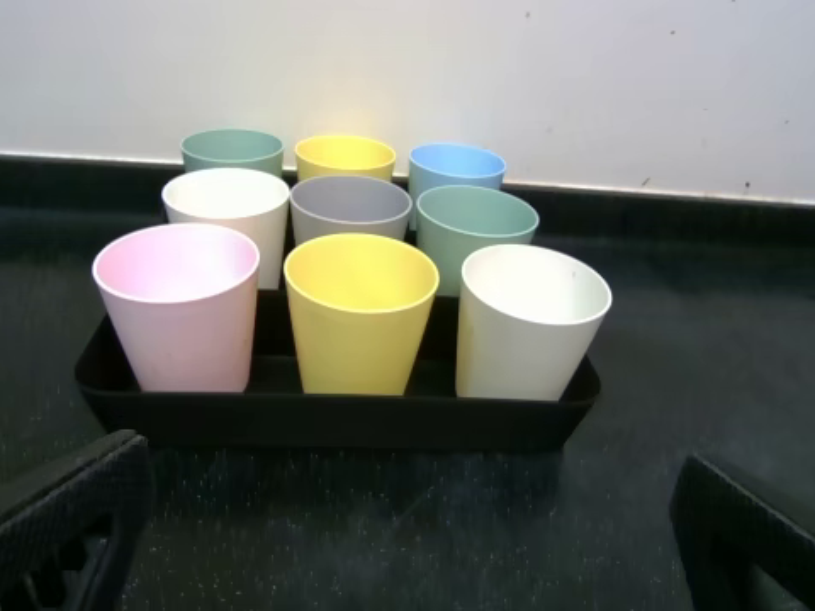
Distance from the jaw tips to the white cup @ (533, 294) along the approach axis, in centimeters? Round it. 21
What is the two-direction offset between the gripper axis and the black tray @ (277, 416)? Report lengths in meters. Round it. 0.06 to the left / 0.09 down
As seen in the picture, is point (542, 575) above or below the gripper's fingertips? below
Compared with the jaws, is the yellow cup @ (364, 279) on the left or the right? left
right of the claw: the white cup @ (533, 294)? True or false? true
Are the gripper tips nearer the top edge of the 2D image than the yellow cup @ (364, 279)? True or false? false
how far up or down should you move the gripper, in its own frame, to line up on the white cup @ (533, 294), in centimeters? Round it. 6 down
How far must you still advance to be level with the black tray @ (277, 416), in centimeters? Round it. 14
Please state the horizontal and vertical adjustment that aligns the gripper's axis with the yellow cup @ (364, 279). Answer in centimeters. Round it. 2 to the left / 5 down
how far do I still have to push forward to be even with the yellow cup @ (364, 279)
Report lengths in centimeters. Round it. 20
